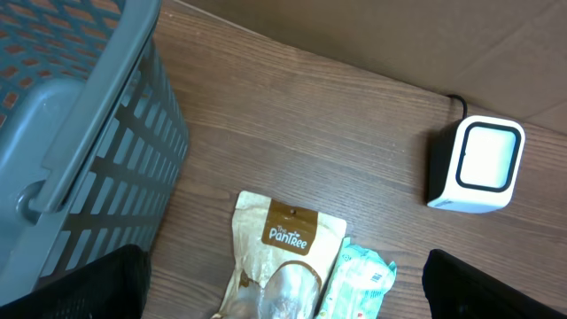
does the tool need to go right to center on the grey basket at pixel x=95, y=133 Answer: No
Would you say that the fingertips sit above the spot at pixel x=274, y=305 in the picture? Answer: Yes
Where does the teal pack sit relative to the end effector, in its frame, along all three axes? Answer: Right 10.3 cm, down 22.9 cm, forward 19.7 cm
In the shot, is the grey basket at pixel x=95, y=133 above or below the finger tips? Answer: Above
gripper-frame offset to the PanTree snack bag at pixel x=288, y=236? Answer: Right 0.5 cm, down 17.7 cm, forward 21.7 cm
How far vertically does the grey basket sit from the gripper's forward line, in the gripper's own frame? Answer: Up 1.9 cm
